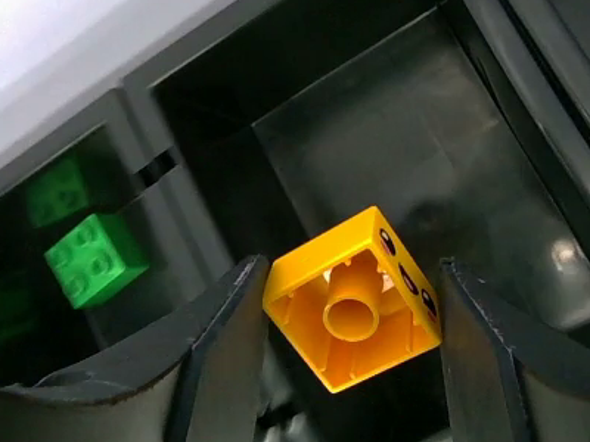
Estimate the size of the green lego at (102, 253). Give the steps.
Real size: about 3.8 cm
Edge pixels: (61, 284), (130, 234)
Apparent size = sqrt((130 - 61)^2 + (284 - 234)^2) = 85 px
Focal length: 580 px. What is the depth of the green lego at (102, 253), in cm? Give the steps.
Depth = focal length * real size / apparent size = 580 * 3.8 / 85 = 25.9 cm
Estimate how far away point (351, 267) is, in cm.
13.8
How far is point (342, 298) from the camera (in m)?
0.133
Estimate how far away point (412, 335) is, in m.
0.139
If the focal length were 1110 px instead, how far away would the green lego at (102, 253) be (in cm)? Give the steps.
Depth = focal length * real size / apparent size = 1110 * 3.8 / 85 = 49.6 cm
